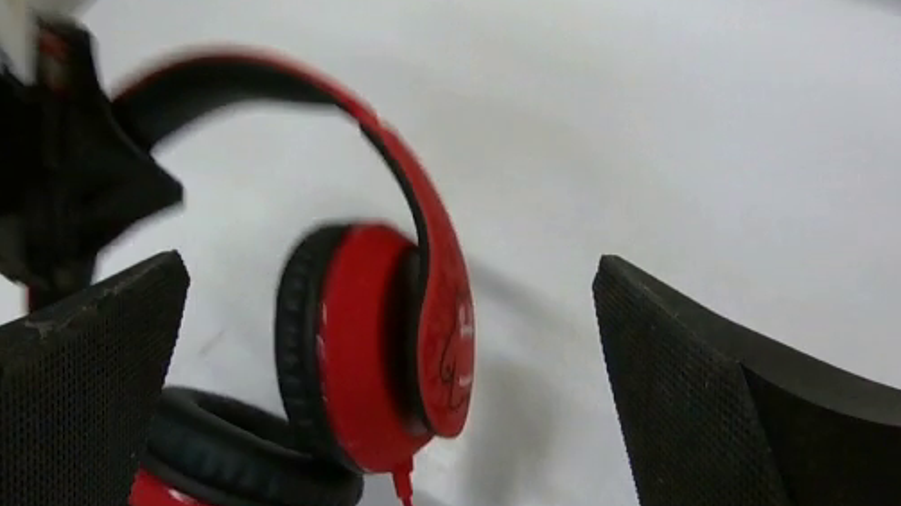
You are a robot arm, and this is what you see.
Would pulling the headphones at 244,492 to the right bring it closer to the centre of the photo?
yes
Seen through the back of a slide of this image, which side holds the headphones at 244,492, right or left?
right
